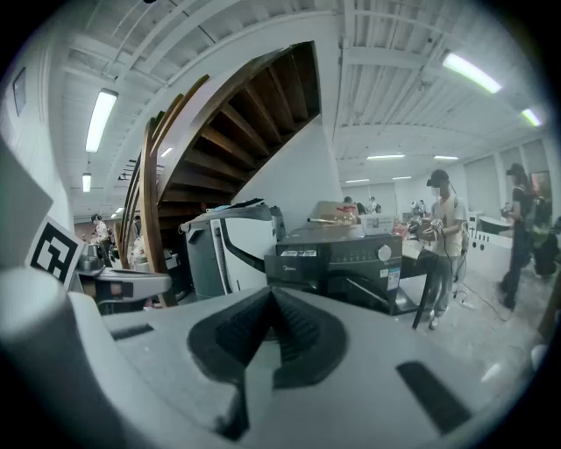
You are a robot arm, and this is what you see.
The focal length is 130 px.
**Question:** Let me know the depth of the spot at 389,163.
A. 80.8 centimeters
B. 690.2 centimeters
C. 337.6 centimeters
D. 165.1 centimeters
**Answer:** C.

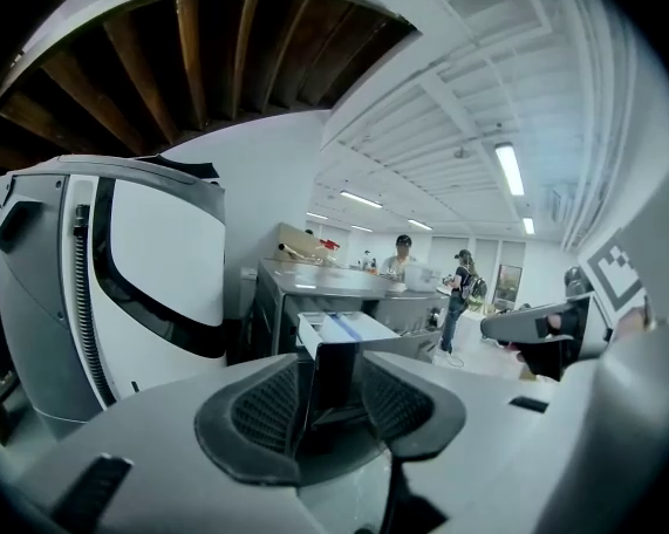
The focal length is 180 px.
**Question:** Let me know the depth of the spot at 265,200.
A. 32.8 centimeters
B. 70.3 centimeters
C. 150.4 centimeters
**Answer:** C.

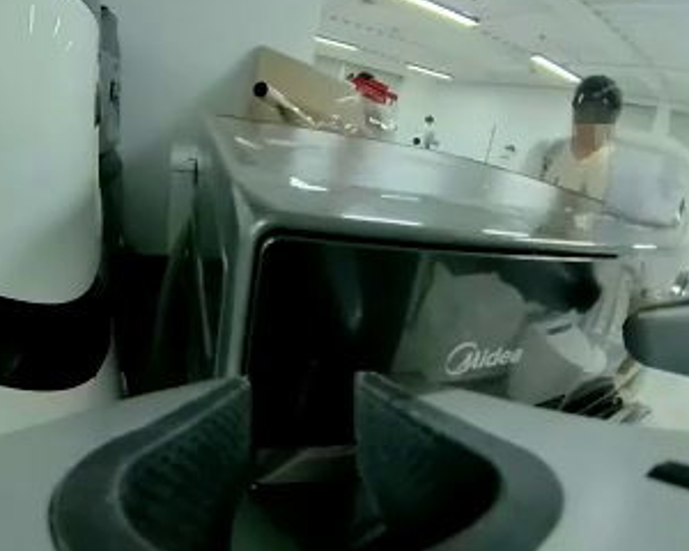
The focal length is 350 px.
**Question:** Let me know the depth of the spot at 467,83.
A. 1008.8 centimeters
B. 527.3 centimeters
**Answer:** B.

